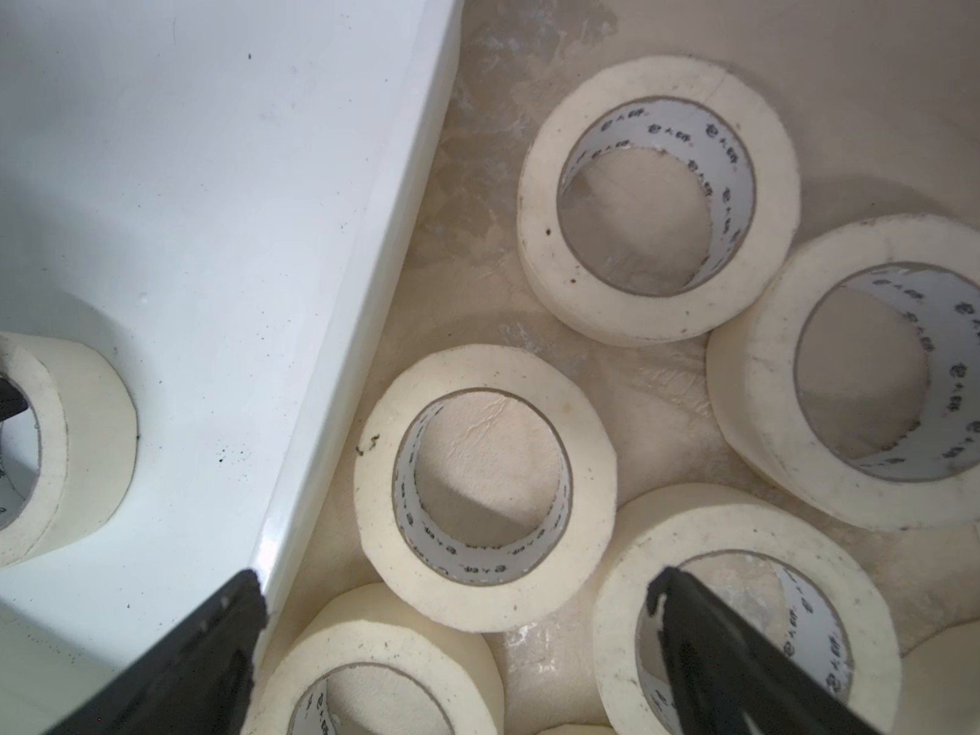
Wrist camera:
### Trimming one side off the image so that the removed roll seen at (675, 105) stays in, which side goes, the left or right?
left

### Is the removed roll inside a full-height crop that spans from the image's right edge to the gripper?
yes

